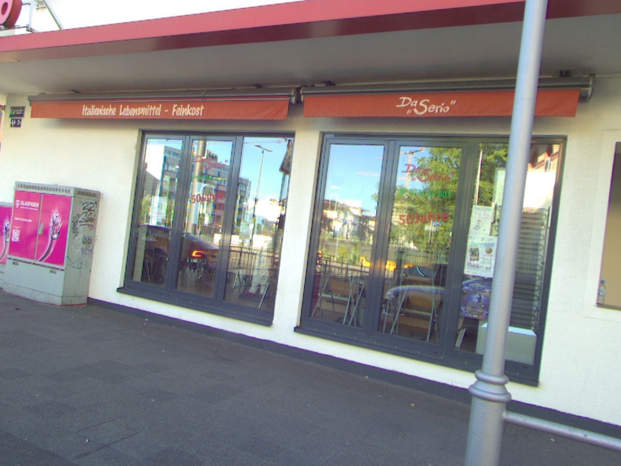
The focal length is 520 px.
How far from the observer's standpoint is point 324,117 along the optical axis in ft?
19.8

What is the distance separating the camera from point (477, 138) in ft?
18.8

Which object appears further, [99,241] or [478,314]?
[99,241]

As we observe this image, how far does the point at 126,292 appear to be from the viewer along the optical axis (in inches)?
301

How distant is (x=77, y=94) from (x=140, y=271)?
2.83 meters

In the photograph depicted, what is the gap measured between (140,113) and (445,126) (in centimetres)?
413

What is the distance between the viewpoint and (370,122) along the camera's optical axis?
6224 millimetres

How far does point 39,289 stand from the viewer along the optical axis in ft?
25.3

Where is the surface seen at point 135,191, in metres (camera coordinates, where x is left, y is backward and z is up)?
(2.65, -7.77, 0.61)

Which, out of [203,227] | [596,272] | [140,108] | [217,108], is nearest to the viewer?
[596,272]

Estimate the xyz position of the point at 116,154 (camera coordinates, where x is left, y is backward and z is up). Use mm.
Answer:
(3010, -7939, 1175)

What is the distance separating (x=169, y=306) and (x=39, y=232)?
2501 millimetres

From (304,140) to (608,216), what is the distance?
333 cm

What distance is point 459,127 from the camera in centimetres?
581

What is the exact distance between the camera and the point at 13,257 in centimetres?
800

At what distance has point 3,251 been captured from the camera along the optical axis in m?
8.38

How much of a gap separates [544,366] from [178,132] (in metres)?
5.43

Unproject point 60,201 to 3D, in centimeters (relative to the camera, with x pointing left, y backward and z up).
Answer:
(377, -764, 45)

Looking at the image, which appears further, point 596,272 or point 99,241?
point 99,241

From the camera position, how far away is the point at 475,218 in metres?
5.78

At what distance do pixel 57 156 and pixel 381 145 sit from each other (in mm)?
5547

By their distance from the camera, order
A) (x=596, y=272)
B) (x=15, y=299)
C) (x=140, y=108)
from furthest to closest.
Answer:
1. (x=15, y=299)
2. (x=140, y=108)
3. (x=596, y=272)

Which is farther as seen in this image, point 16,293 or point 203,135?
point 16,293
